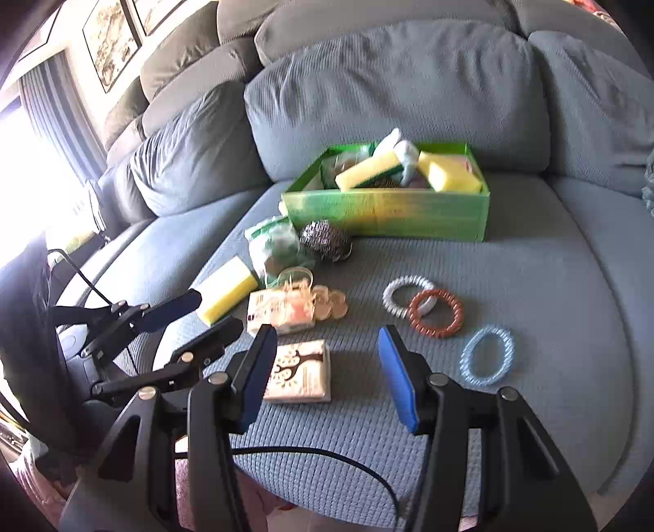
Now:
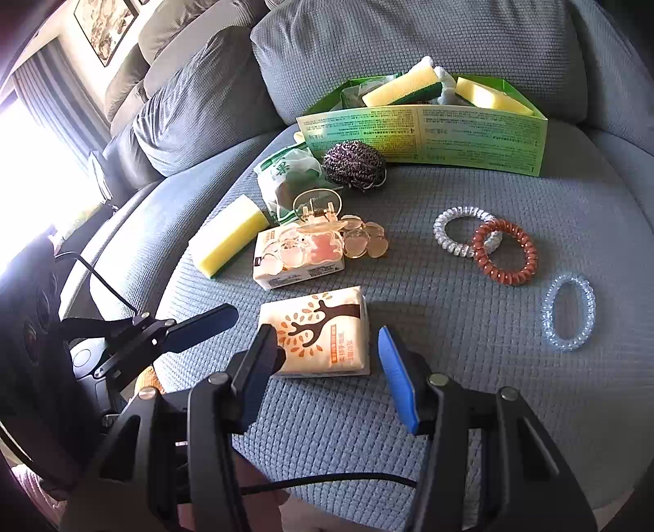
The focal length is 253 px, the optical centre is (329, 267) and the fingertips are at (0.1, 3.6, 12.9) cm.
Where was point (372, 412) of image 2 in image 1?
[332, 426]
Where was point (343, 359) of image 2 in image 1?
[311, 389]
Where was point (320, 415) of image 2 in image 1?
[297, 429]
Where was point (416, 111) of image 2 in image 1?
[377, 195]
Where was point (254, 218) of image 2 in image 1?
[246, 281]
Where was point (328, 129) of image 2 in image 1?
[306, 206]
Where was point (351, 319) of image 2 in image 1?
[317, 363]
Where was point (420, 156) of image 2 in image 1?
[380, 230]
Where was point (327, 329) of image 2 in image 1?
[301, 369]
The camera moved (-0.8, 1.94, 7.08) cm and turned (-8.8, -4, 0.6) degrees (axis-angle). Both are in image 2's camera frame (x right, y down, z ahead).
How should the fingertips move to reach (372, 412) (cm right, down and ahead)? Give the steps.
In image 1: (332, 426)
Lens distortion: too large to triangulate
Depth by eye: about 13.2 cm
Right of the camera: about 2.6 cm
Down from the camera: about 8.6 cm
From the fingertips = (right, down, depth) - fingertips = (2.6, 8.6, 13.2) - (0.1, 3.6, 12.9) = (2.5, 5.0, 0.3) cm
Would closing now pinch that exact spot? no
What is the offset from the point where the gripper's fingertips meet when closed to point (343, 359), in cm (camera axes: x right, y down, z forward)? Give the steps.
In image 1: (311, 389)
Lens distortion: too large to triangulate
Depth by eye: about 13.2 cm
Right of the camera: about 0.8 cm
Down from the camera: about 5.0 cm
From the fingertips = (right, down, depth) - fingertips = (0.8, 5.0, 13.2) - (0.1, 3.6, 12.9) = (0.7, 1.4, 0.3) cm
Would closing now pinch that exact spot? maybe
